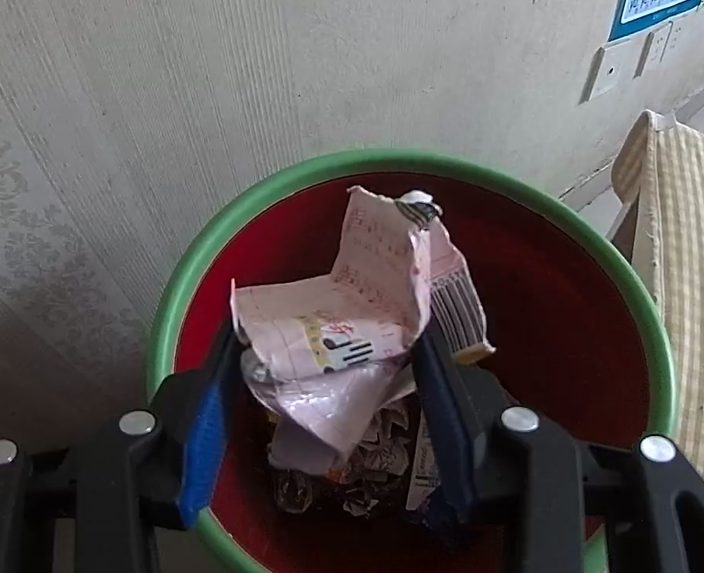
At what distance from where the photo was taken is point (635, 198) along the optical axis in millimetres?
360

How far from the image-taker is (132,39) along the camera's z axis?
0.702ft

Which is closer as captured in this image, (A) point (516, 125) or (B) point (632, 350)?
(B) point (632, 350)

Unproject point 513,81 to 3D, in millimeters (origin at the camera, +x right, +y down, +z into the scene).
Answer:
(170, -206, 444)

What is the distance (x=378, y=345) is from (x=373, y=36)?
0.909ft

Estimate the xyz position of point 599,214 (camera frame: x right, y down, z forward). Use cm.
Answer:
(50.1, -12.9, 87.1)

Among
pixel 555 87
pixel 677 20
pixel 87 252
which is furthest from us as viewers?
pixel 677 20

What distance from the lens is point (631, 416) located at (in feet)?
0.644

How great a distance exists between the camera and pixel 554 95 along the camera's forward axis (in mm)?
515

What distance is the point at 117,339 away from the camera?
1.292ft

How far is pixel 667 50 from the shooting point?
2.097ft

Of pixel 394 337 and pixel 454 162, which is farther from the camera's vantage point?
pixel 454 162

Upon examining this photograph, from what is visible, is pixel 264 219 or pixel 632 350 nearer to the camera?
pixel 632 350

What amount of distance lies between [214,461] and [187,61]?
238mm

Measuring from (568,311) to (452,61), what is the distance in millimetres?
239

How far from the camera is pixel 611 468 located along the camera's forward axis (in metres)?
0.075

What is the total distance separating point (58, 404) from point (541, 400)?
43.7 centimetres

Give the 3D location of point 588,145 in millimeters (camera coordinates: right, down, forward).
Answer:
(392, -218, 694)

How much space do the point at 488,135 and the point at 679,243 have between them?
0.279 meters

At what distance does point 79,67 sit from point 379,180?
0.182 meters

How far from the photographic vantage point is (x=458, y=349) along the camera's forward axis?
4.88 inches

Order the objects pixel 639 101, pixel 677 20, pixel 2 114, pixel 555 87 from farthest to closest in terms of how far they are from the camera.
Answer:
pixel 639 101 > pixel 677 20 > pixel 555 87 > pixel 2 114

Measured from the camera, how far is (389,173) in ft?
0.871
